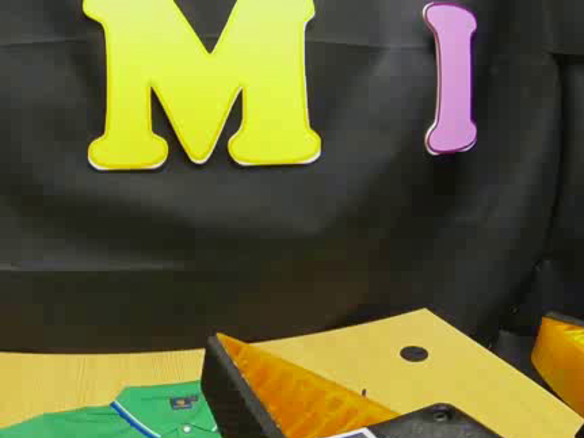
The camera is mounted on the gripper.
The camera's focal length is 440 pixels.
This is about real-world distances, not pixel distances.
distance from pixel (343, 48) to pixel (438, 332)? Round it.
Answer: 22 inches.
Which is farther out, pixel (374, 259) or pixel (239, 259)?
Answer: Pixel (374, 259).
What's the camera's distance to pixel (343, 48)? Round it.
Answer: 24 inches.
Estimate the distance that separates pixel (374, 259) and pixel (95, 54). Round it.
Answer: 22 inches.
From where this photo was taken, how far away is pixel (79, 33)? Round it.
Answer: 19 inches.
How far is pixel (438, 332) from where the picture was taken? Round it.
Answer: 29 inches.
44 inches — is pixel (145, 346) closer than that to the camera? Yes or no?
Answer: Yes.
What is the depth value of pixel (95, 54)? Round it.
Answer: 20 inches.
